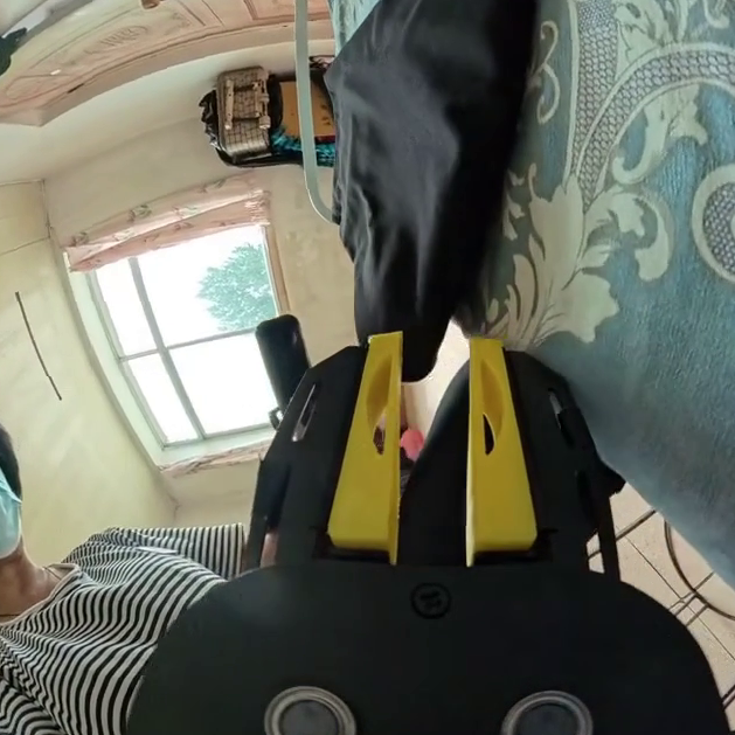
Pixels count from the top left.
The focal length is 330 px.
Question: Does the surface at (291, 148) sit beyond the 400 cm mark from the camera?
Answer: no

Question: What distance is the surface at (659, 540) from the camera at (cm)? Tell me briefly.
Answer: The depth of the surface at (659, 540) is 67 cm.

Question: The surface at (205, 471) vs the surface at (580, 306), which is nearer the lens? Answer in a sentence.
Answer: Of the two, the surface at (205, 471) and the surface at (580, 306), the one nearest the camera is the surface at (580, 306).

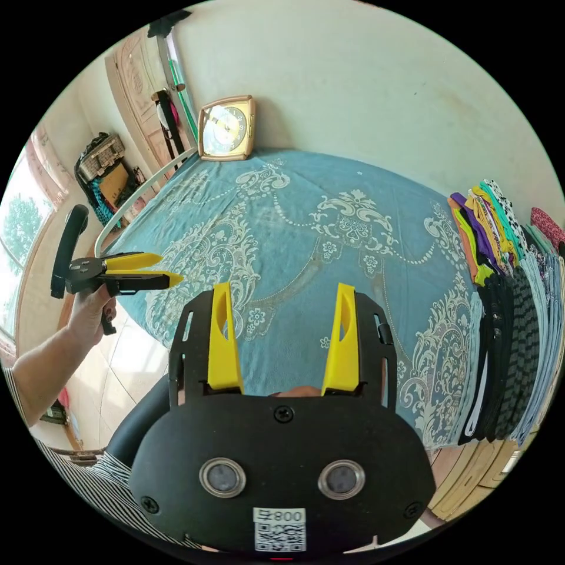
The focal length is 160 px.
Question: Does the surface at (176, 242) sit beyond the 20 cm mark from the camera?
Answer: yes

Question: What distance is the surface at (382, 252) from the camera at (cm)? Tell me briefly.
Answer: The depth of the surface at (382, 252) is 49 cm.

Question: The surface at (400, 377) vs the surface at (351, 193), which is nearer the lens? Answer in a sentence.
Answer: Of the two, the surface at (400, 377) and the surface at (351, 193), the one nearest the camera is the surface at (400, 377).

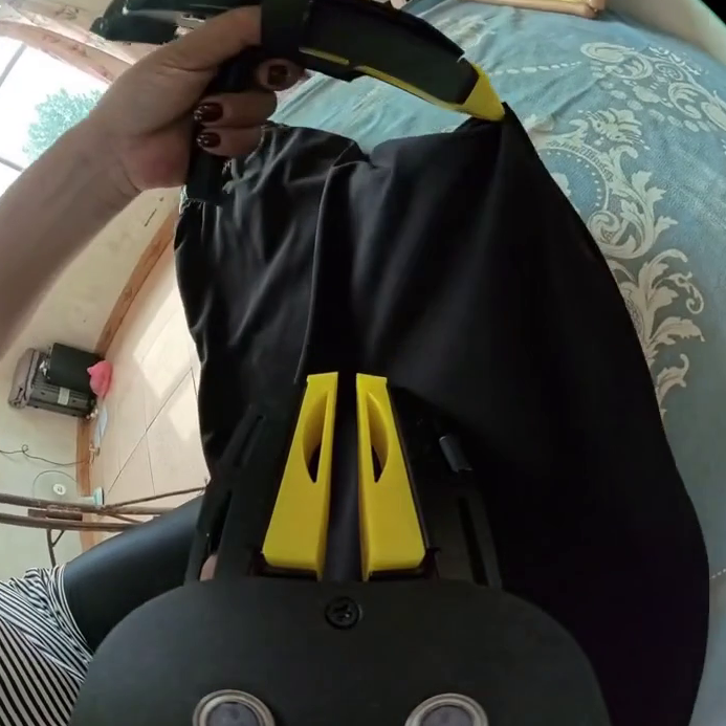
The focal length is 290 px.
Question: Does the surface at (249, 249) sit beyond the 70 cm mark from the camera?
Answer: no

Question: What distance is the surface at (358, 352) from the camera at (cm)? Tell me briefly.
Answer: The depth of the surface at (358, 352) is 23 cm.

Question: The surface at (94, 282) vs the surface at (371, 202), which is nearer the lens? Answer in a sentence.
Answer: Of the two, the surface at (94, 282) and the surface at (371, 202), the one nearest the camera is the surface at (371, 202).

